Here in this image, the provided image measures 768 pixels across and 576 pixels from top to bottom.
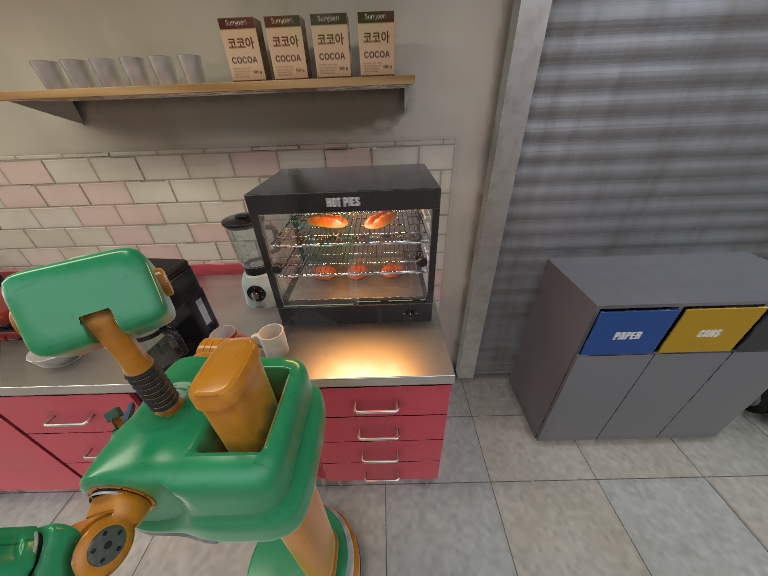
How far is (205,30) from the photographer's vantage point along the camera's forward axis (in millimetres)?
981

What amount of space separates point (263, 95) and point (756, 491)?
2.755m

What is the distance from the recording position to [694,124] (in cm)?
110.7

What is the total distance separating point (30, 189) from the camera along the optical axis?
1.264 metres

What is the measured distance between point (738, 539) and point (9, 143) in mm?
3420

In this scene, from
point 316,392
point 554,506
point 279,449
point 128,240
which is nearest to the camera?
point 279,449

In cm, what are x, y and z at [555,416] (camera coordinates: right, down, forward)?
(84.8, 63.6, 140.1)

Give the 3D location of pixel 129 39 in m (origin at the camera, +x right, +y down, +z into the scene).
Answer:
(-0.892, -0.871, 0.993)

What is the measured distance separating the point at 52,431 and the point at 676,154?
265.1cm

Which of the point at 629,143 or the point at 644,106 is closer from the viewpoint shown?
the point at 644,106

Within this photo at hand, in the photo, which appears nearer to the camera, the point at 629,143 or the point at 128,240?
the point at 629,143

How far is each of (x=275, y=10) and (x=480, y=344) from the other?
1.792 meters

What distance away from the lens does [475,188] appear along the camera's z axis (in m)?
1.280

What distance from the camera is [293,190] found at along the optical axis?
822 millimetres

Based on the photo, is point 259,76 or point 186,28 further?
point 186,28

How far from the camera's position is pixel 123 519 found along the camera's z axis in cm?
40.5

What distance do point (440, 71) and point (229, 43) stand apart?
70.9cm

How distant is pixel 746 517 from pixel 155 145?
9.765 feet

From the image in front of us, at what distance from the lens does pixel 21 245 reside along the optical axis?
4.632ft

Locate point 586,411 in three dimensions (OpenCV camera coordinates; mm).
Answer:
(987, 602, 1379)

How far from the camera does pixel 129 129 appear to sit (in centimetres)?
114.3

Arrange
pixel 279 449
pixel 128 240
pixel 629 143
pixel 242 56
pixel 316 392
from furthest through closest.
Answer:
pixel 128 240
pixel 629 143
pixel 242 56
pixel 316 392
pixel 279 449

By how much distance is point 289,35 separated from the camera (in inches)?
33.96
